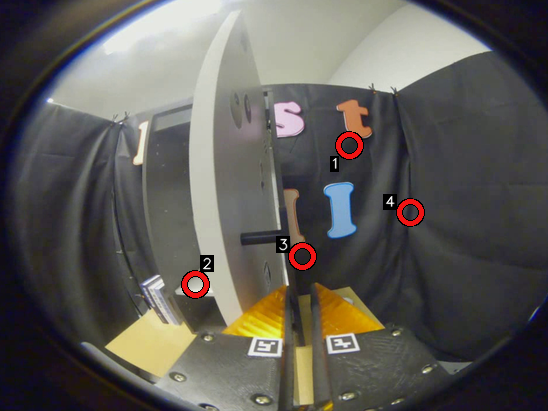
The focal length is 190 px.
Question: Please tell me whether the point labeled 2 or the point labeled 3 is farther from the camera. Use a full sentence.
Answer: Between the point labeled 2 and the point labeled 3, the object deeper in the scene is the point labeled 3.

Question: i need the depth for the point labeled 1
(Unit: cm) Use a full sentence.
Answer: Looking through the camera, the point labeled 1 is about 80.3 cm away.

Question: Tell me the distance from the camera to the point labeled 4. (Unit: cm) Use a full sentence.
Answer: From where the picture was taken, the point labeled 4 is about 78.0 cm away.

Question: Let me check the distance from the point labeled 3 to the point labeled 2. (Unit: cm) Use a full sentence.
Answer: Measured in 3D, the distance from the point labeled 3 to the point labeled 2 is 71.6 cm.

